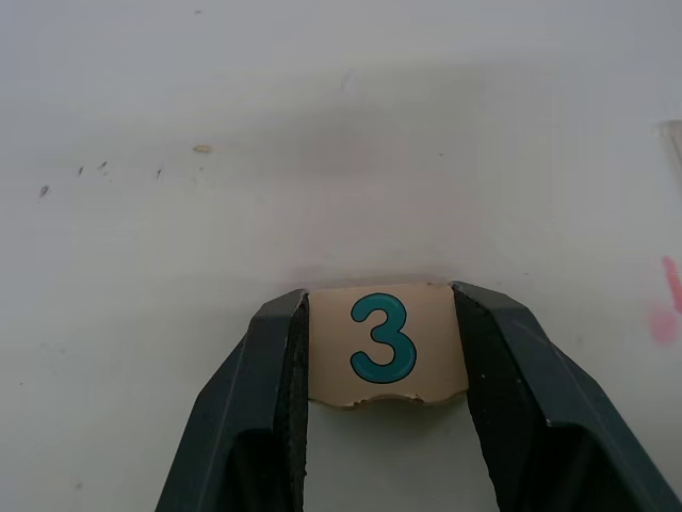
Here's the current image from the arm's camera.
For this image, determine the depth of point [51, 352]. Measure in centimetres. 11.0 cm.
Point [341, 399] — depth in centimetres? 8.6 cm.
Say the depth of point [253, 293]. Measure in centimetres. 11.2 cm.
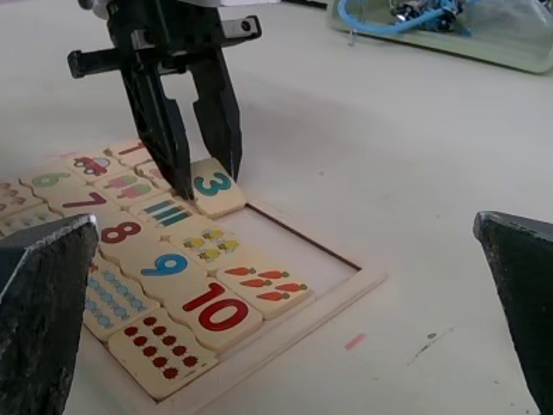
For this image, determine the depth of point [328, 373]. Measure in centimetres. 20.6 cm.
Point [543, 349] — depth in centimetres? 8.5 cm.
Say the depth of point [259, 376]. Measure in centimetres. 20.2 cm.
